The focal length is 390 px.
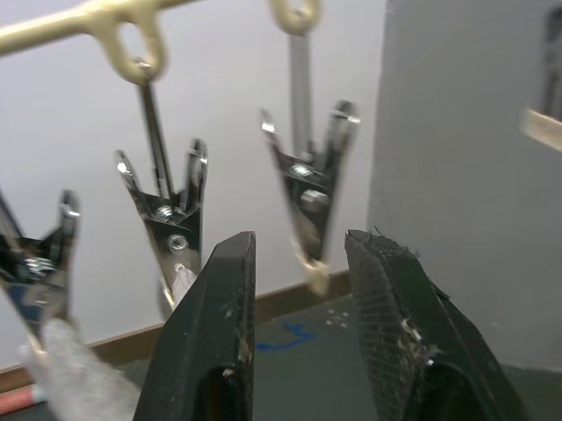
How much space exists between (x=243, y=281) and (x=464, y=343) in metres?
0.040

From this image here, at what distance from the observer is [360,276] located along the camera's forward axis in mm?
89

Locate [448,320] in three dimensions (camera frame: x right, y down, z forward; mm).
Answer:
(28, 19, 67)

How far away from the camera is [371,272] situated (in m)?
0.082

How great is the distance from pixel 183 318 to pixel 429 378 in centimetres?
4.2

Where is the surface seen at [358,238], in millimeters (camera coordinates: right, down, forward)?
(18, 7, 94)

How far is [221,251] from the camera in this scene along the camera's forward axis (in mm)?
87

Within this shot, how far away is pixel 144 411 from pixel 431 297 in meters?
0.052

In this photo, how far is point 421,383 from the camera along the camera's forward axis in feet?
0.202

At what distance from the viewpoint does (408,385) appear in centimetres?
6.4

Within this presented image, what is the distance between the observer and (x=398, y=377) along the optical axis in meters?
0.068

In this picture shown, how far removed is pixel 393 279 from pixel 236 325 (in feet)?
0.102

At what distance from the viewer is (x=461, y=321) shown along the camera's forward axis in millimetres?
69

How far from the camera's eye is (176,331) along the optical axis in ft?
0.221

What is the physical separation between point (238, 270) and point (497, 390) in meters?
0.048

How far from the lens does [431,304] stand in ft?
0.230

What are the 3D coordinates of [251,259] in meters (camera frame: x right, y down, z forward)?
(-0.007, 0.011, 0.089)
